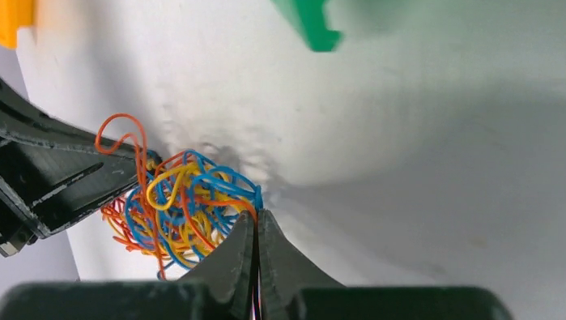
> checking depth order, the point at (x=39, y=120) or the point at (x=356, y=145) nearer the camera? Answer in a sentence.
Of the point at (x=39, y=120) and the point at (x=356, y=145), the camera is closer to the point at (x=356, y=145).
> Find the depth of the point at (x=274, y=224). Give it in centimeters. Answer in a sentence.
The distance from the camera to the point at (x=274, y=224) is 12.1 centimeters.
> Compute the depth difference, the point at (x=33, y=184) minus the point at (x=457, y=275). Give it in centimeters. Answer in a sentence.
Depth-wise, the point at (x=33, y=184) exceeds the point at (x=457, y=275) by 9.8 centimeters.
> how far the point at (x=33, y=184) from the point at (x=270, y=172)
Give it in centimeters. Answer in a sentence.
Between the point at (x=33, y=184) and the point at (x=270, y=172), the distance is 15.8 centimeters.
> How much distance separates the camera from the point at (x=154, y=186) (centimeters)? Answer in a sentence.
The point at (x=154, y=186) lies at roughly 17.9 centimeters from the camera.
> Depth reading at the point at (x=270, y=172) (centimeters)? Answer in a sentence.
The scene depth at the point at (x=270, y=172) is 16.3 centimeters.
